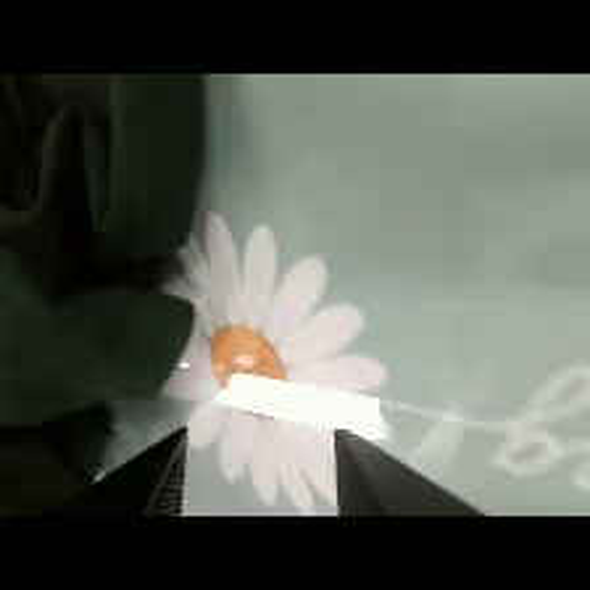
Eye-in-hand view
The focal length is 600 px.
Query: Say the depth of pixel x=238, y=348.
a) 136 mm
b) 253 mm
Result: b
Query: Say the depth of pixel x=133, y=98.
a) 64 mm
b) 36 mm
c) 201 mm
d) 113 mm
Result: c
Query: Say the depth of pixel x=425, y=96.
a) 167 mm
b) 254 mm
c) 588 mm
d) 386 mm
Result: a
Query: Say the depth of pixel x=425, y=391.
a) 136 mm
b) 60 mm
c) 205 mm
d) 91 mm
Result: c
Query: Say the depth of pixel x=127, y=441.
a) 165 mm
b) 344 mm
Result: b
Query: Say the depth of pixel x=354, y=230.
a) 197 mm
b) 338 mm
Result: a
